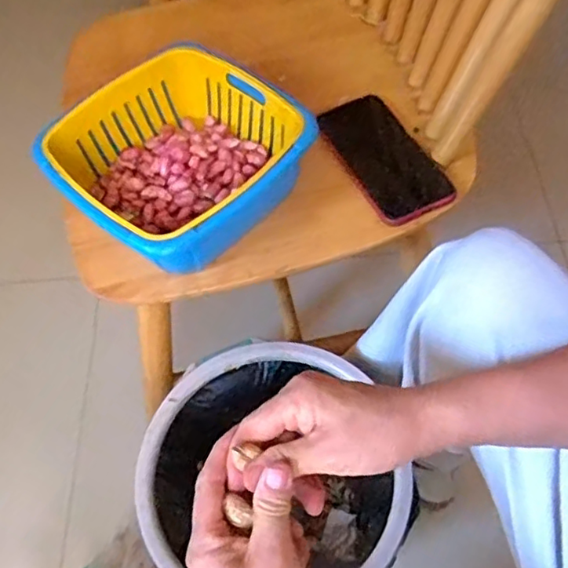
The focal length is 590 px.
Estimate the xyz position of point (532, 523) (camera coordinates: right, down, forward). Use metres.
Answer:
(0.175, 0.169, 0.413)

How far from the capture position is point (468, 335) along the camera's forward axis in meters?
0.430

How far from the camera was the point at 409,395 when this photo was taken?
1.175 feet

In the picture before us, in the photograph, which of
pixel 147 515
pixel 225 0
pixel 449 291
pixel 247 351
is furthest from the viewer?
pixel 225 0

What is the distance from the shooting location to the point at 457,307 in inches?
17.17

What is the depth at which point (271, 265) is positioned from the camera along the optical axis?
1.770 feet

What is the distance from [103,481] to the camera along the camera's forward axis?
86.7 centimetres

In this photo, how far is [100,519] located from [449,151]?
67.8 cm

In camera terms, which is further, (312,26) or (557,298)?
(312,26)

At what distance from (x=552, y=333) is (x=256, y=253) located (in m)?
0.263

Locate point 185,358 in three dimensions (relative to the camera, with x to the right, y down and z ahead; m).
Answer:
(-0.197, 0.150, 1.174)

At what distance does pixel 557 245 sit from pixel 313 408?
815mm

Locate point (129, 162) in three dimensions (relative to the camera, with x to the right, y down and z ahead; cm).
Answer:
(-15.3, -12.0, 58.2)

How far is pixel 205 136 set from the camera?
1.928 feet

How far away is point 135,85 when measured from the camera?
22.55 inches

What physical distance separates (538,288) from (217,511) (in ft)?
0.864

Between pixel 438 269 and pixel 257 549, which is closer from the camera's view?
pixel 257 549

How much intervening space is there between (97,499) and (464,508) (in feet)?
1.691

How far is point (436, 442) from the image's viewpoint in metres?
0.348

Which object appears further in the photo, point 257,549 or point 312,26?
point 312,26

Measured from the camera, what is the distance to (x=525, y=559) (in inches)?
16.76

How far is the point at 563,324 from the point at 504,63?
0.787ft

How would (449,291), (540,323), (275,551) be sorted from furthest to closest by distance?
(449,291)
(540,323)
(275,551)
